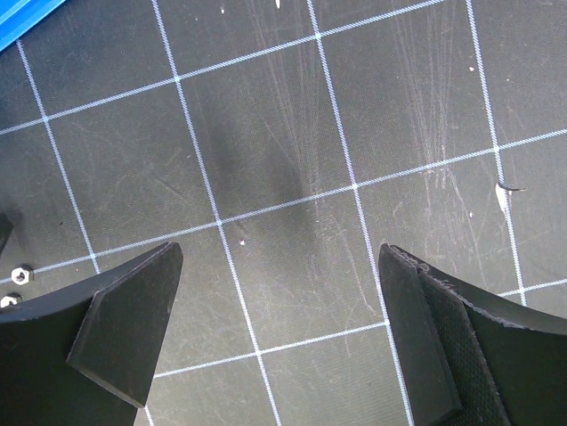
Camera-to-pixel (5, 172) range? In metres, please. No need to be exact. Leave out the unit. 0.26
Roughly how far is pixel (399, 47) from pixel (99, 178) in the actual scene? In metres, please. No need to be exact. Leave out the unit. 0.24
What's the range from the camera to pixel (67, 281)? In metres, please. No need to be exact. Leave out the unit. 0.28
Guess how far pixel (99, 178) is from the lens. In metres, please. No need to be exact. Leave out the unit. 0.26
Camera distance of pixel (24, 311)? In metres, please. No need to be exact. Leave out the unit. 0.07
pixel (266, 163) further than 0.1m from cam yes
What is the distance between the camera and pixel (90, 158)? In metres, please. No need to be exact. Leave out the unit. 0.26
